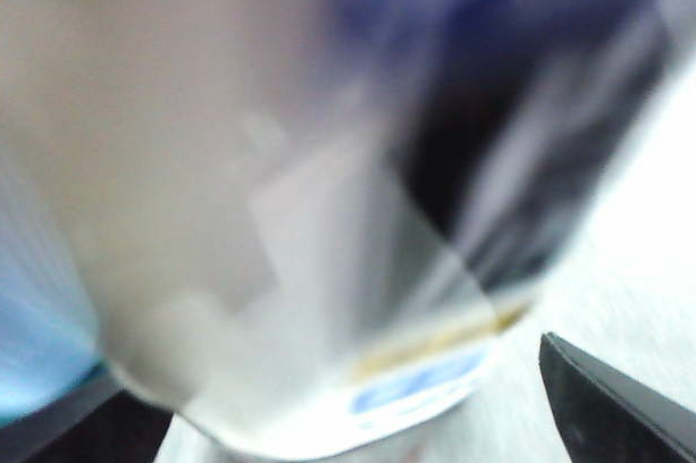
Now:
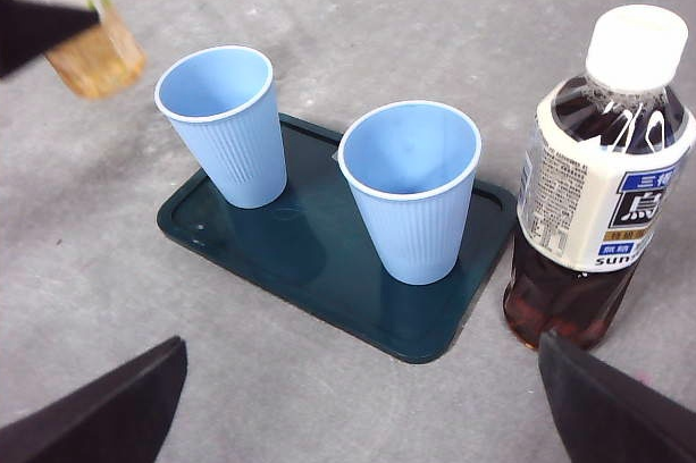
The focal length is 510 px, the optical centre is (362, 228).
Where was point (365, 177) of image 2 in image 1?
out of view
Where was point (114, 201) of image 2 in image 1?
out of view
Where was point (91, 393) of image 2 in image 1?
on the gripper
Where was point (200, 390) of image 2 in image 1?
out of view
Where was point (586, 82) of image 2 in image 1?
out of view
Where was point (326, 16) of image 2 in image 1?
out of view
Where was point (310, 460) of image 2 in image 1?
out of view
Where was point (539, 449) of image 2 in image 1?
out of view
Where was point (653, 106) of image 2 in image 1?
out of view
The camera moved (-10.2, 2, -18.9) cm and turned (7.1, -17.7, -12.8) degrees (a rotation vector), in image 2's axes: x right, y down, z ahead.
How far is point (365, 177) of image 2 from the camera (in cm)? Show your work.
In image 1: out of view, so can't triangulate
Depth ≈ 32.9 cm
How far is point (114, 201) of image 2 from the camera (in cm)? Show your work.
In image 1: out of view, so can't triangulate
Depth ≈ 45.1 cm
